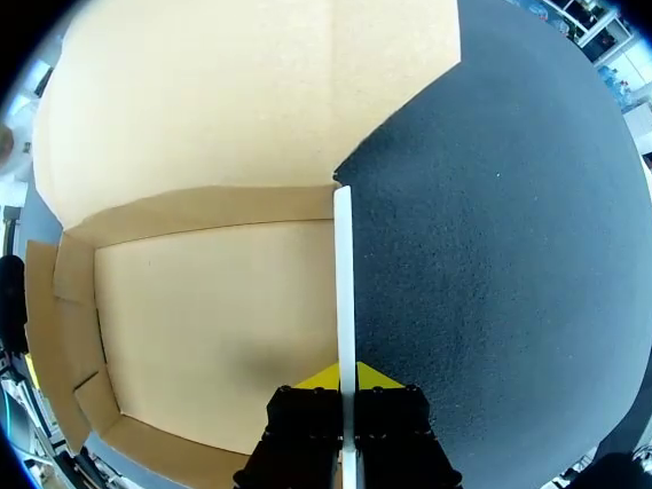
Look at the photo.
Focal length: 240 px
Q: Please tell me the depth of the covering at (x=511, y=265) as seen from the camera. Use inches. Roughly is fine.
A: 4 inches
Q: Estimate the camera's range to the surface at (x=542, y=252). Use inches. Roughly is fine.
A: 4 inches
Q: What depth would a depth sensor at the camera report for the surface at (x=400, y=228) (inches)? Roughly is fine.
A: 4 inches
Q: depth from camera for the surface at (x=189, y=132)
Use inches. Roughly is fine.
A: 5 inches
Q: Guess how far the surface at (x=415, y=251) is from the lens. Use inches. Roughly is fine.
A: 4 inches
